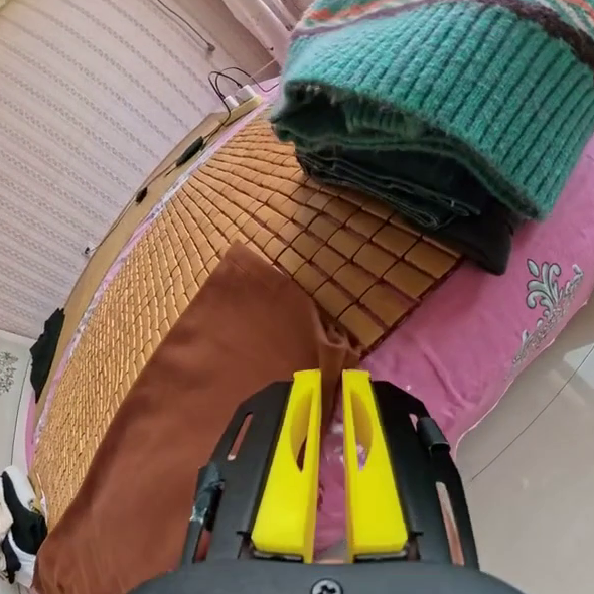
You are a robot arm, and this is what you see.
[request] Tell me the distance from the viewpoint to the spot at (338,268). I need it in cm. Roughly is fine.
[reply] 27
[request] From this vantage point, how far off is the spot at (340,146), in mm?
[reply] 232
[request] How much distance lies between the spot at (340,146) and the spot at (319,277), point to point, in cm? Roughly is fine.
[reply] 12
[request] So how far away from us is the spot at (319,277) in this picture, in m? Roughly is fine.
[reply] 0.28
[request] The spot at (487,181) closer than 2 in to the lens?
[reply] No.
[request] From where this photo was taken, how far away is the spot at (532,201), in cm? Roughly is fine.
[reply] 14
